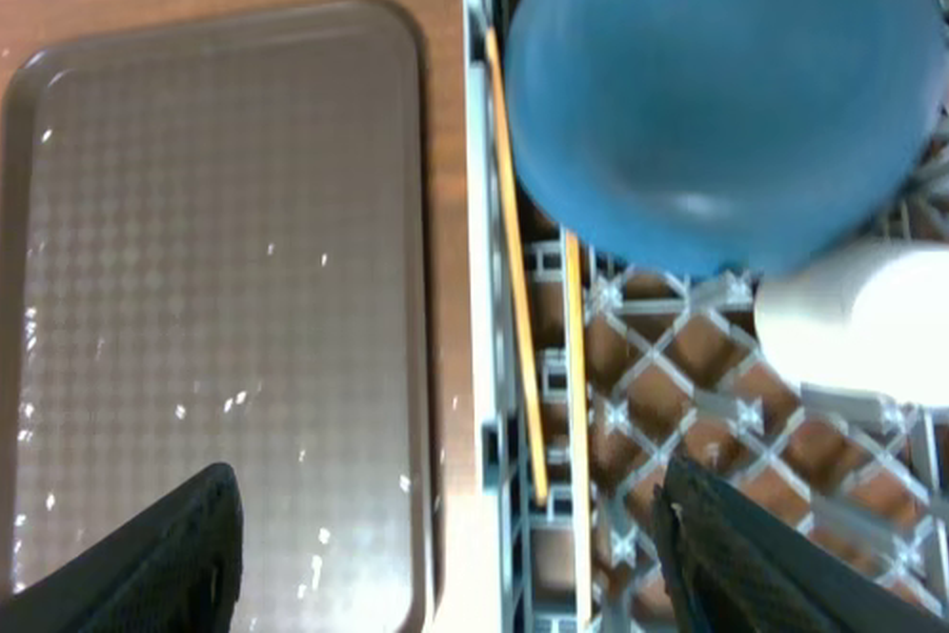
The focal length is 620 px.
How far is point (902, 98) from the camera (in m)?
0.244
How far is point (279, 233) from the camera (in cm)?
39.6
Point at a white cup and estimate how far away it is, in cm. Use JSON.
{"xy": [890, 321], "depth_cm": 22.9}
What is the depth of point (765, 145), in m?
0.247
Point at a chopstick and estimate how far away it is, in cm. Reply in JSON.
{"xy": [492, 40], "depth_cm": 29.1}
